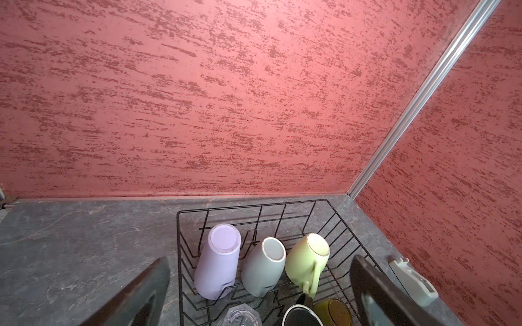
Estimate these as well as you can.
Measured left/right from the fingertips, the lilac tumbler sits 7 centimeters to the left.
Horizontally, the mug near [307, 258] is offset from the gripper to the right.
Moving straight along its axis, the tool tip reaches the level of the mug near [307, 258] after 21 centimeters.
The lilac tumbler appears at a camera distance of 32 centimeters.
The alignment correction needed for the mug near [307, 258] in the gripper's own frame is 11 centimeters to the right and 28 centimeters down.
